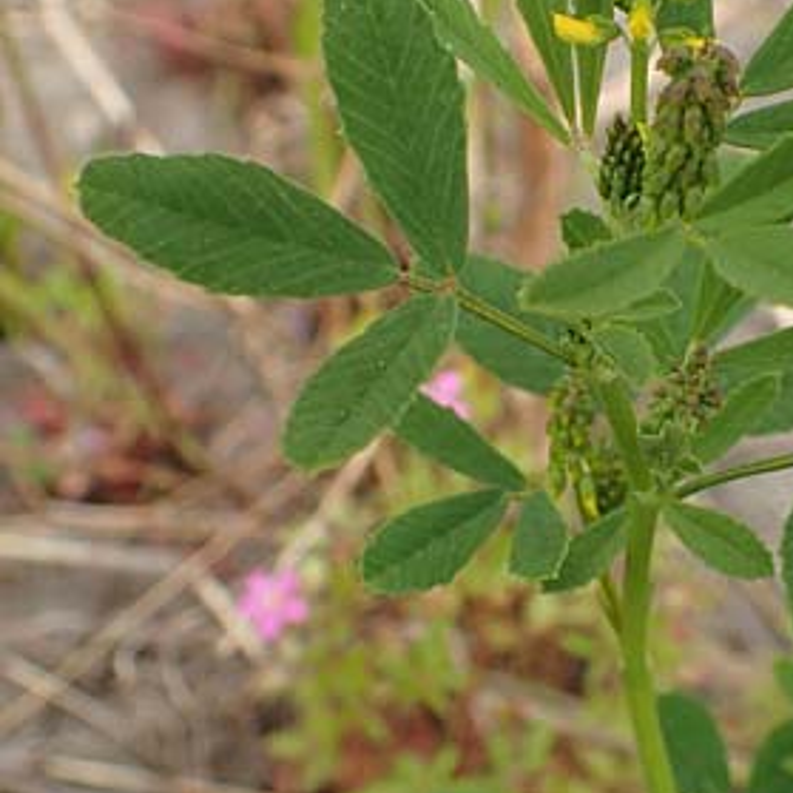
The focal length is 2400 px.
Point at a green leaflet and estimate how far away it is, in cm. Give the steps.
Location: (231, 225)
Edge pixels: (81, 183), (399, 274)
Span in pixels = sqrt((399 - 81)^2 + (274 - 183)^2) = 331 px
True span ≈ 2.2 cm
Depth = focal length * true span / span in pixels = 2400 * 2.2 / 331 = 16.0 cm
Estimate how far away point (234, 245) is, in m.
0.16
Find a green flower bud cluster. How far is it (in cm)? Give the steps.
Location: (689, 126)
Edge pixels: (666, 217), (711, 41)
Span in pixels = sqrt((711 - 666)^2 + (217 - 41)^2) = 182 px
True span ≈ 1.1 cm
Depth = focal length * true span / span in pixels = 2400 * 1.1 / 182 = 14.5 cm
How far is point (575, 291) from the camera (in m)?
0.15
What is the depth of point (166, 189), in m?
0.16
